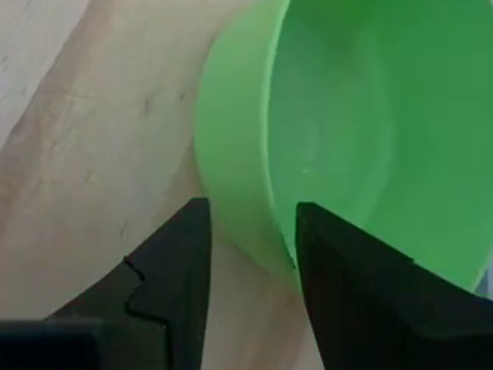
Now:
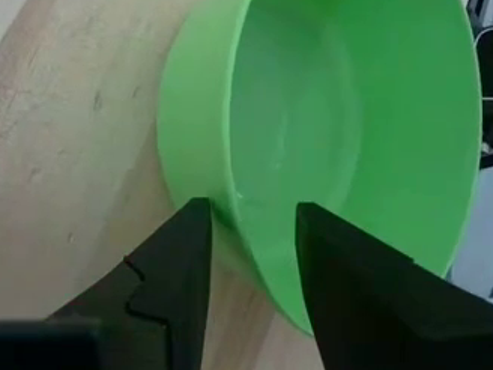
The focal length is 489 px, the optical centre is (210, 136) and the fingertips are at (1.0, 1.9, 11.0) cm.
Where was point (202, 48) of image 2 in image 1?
[240, 55]
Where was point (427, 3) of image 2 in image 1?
[459, 8]
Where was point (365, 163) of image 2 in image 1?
[402, 166]
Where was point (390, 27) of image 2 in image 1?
[426, 32]
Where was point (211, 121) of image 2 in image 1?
[249, 125]
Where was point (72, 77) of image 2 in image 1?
[125, 82]
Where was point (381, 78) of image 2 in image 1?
[416, 83]
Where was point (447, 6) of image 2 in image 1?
[479, 11]
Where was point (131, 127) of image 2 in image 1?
[177, 129]
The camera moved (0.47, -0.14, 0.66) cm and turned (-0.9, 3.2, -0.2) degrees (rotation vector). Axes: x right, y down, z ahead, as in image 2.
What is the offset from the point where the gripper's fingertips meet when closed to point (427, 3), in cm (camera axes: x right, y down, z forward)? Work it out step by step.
In image 1: (459, 8)
Lens distortion: small
Corrected for the turn = (459, 8) rotated by (0.9, -3.2, 0.2) degrees = (427, 4)
Parallax in y = 4 - 3 = 1 px, too small to triangulate
Depth ~ 16.0 cm
Right of the camera = (x - centre x) * depth / focal length = (427 - 210) * 16.0 / 489 = 7.1 cm
Down from the camera = (y - centre y) * depth / focal length = (3 - 136) * 16.0 / 489 = -4.4 cm
Offset = (right, down, depth) - fingertips = (7.1, -4.4, 16.0) - (1.0, 1.9, 11.0) = (6.1, -6.3, 5.0) cm
Would the fingertips close on that exact spot? no
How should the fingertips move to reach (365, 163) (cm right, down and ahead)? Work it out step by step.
In image 1: (402, 166)
Lens distortion: small
Corrected for the turn = (402, 166) rotated by (0.9, -3.2, 0.2) degrees = (371, 158)
Parallax in x = 371 - 365 = 6 px, too small to triangulate
Depth ~ 19.1 cm
Right of the camera = (x - centre x) * depth / focal length = (365 - 210) * 19.1 / 489 = 6.1 cm
Down from the camera = (y - centre y) * depth / focal length = (163 - 136) * 19.1 / 489 = 1.1 cm
Offset = (right, down, depth) - fingertips = (6.1, 1.1, 19.1) - (1.0, 1.9, 11.0) = (5.1, -0.8, 8.1) cm
Would the fingertips close on that exact spot? no
